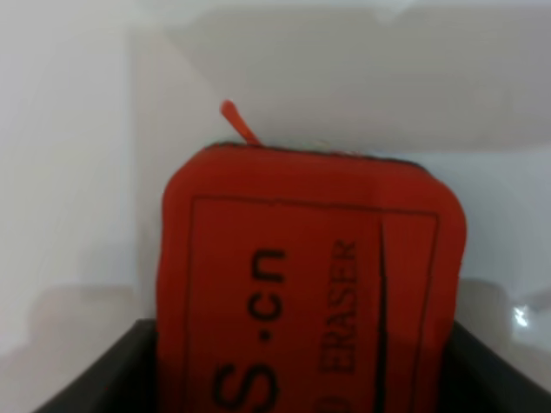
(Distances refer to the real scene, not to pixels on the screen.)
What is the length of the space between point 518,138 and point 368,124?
0.109 ft

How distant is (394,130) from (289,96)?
0.080 ft

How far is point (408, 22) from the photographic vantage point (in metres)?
0.111

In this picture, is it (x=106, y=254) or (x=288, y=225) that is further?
(x=106, y=254)

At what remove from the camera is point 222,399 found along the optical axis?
0.099m

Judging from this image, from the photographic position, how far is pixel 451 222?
0.311 feet

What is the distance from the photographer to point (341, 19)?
0.361 ft

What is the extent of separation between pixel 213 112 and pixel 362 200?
40mm

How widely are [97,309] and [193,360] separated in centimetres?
4.0

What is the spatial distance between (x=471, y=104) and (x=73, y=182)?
3.50 inches

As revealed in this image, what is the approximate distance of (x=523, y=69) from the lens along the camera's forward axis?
114mm

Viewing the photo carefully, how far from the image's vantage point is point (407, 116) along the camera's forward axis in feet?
0.380

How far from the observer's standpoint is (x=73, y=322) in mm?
128

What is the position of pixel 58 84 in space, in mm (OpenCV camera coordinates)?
(-46, -26, 113)

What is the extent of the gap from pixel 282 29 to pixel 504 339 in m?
0.091

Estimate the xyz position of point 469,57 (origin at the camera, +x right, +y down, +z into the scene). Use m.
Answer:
(0.041, -0.031, 0.113)

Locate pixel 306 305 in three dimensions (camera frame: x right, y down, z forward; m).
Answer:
(0.006, 0.018, 0.096)

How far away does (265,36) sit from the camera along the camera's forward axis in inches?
4.36

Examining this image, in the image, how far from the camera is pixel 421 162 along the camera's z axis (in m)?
0.119
